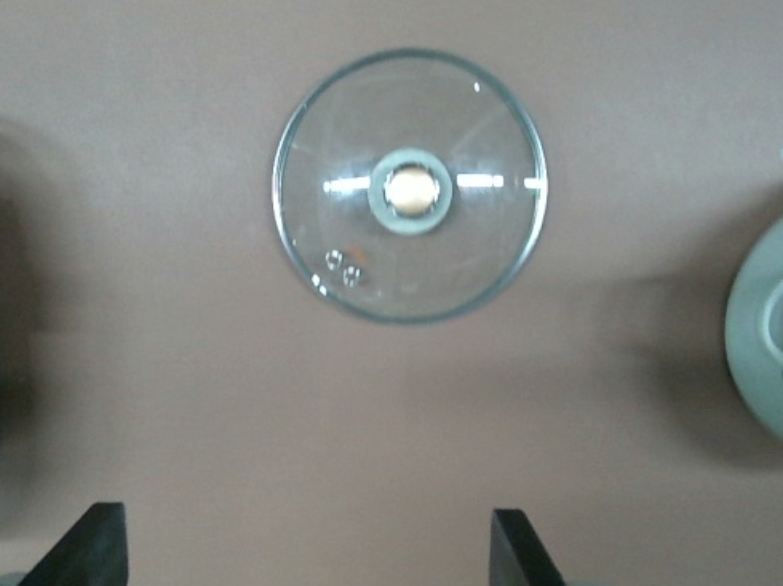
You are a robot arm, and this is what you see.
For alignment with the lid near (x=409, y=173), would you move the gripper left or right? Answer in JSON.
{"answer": "right"}
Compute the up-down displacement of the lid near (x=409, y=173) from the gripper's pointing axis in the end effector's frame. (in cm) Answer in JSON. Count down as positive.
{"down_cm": -14.4}
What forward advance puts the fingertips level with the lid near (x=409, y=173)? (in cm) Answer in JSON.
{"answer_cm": 36.9}
